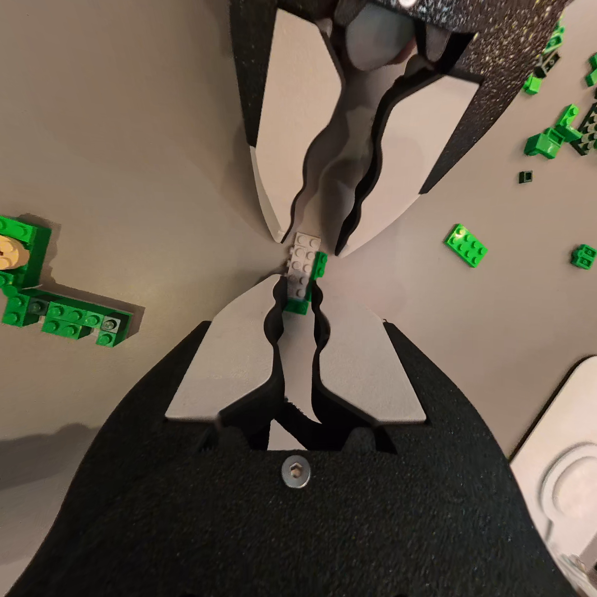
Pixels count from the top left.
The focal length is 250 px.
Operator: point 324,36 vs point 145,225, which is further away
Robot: point 145,225
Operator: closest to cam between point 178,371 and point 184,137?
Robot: point 178,371
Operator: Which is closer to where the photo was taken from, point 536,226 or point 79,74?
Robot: point 79,74
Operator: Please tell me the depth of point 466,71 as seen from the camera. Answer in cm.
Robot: 8.2
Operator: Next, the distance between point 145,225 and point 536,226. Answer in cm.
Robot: 27.3
